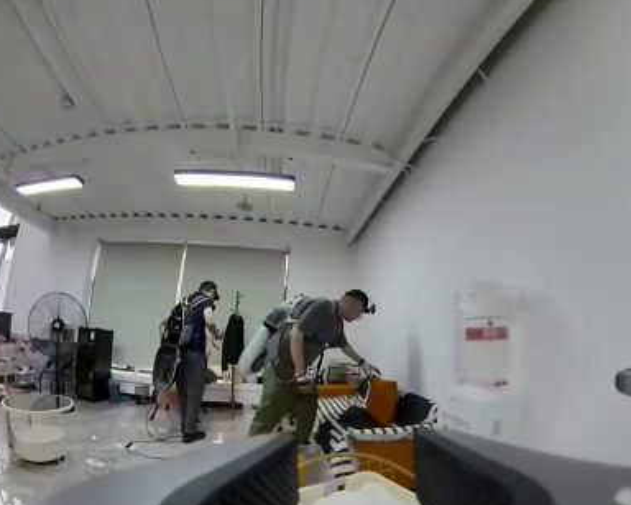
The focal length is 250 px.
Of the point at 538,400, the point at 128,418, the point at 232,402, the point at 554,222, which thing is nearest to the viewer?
the point at 538,400

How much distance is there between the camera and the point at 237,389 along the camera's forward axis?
9.810 feet

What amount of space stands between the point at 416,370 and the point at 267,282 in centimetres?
276.5

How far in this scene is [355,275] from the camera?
376.1 centimetres

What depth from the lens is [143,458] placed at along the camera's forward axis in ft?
4.409

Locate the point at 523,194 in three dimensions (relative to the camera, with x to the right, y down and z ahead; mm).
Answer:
(968, -332, 959)

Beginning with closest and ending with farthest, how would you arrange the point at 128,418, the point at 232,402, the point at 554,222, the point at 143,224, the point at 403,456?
the point at 554,222, the point at 403,456, the point at 128,418, the point at 232,402, the point at 143,224

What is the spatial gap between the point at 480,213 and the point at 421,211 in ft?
2.467

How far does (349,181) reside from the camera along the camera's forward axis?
2.892m

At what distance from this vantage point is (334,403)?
7.200 ft

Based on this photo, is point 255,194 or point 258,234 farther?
point 258,234

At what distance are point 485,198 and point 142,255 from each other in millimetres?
4545

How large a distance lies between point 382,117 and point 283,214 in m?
2.115

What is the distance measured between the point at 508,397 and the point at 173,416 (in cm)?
333.9

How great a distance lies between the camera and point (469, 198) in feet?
4.561

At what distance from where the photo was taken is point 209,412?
8.819 ft

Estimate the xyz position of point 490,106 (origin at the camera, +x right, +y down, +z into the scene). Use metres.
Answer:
(1.023, -0.974, 1.261)

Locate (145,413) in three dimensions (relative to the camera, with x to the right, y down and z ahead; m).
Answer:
(-2.180, 1.817, 2.332)

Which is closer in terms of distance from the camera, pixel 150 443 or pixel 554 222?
pixel 554 222

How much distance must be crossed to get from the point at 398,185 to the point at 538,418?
2.443 meters

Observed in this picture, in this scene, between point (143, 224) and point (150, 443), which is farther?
point (143, 224)

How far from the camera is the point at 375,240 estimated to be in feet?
10.156

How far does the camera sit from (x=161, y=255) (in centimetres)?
380.7
